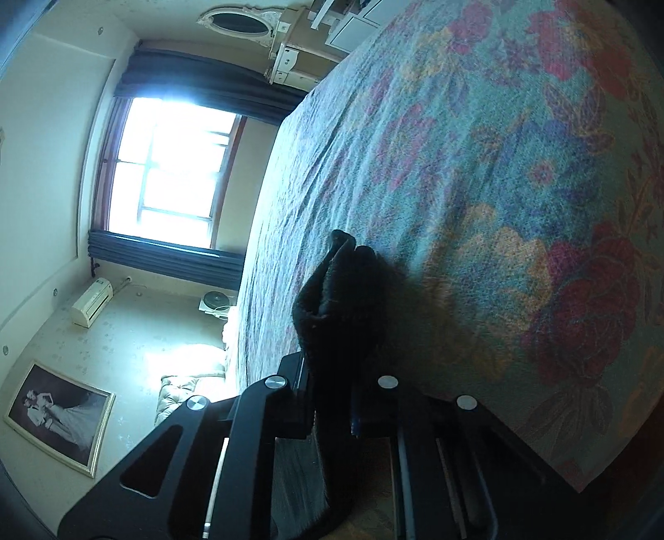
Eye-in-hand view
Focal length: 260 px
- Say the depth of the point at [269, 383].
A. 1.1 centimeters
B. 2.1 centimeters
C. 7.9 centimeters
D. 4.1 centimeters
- C.
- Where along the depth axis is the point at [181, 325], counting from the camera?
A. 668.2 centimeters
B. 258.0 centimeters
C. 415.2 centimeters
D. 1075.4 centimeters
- B.
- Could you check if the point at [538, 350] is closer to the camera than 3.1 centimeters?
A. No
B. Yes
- A.
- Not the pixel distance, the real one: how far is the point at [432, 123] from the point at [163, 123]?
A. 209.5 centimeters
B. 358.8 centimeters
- B.
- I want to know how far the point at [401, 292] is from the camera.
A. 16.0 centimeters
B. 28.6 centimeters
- A.
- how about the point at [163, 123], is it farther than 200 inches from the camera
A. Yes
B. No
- B.
